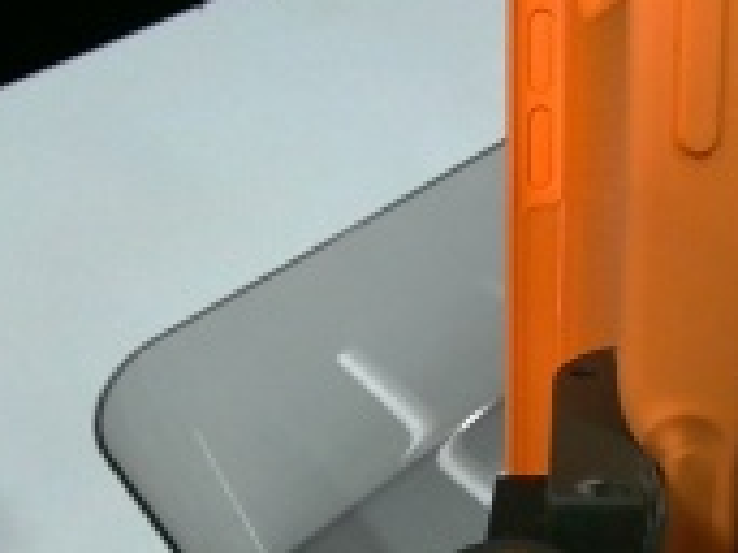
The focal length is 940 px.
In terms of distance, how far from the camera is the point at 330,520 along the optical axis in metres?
0.29

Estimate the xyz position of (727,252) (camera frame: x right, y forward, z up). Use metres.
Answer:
(0.028, 0.071, 0.002)

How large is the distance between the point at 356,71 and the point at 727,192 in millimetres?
401

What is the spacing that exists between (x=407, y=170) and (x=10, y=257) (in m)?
0.16

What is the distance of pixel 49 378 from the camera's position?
0.36 m

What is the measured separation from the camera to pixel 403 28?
47.9 centimetres

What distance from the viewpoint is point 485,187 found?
26.2 centimetres

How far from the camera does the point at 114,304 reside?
1.240 feet

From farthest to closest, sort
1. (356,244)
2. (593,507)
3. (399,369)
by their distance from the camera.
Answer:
(399,369) > (356,244) > (593,507)

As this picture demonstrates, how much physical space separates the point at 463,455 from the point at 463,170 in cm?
9.5

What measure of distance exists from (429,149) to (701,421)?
343 mm

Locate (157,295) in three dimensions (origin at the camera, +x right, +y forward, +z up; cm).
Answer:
(-7.6, 37.6, -0.8)

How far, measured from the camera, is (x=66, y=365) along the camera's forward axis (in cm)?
36.0

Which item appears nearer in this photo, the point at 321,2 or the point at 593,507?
the point at 593,507

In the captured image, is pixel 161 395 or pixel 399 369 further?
pixel 399 369

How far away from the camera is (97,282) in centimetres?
38.7

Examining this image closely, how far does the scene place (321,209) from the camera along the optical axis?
0.39 m

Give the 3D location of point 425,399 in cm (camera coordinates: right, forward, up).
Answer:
(1.8, 29.3, -3.8)

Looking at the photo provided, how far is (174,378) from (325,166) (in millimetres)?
205

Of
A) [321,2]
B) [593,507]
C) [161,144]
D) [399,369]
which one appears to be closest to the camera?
[593,507]

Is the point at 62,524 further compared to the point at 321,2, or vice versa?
the point at 321,2

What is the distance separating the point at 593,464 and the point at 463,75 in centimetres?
38.4

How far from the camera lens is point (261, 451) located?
0.824ft
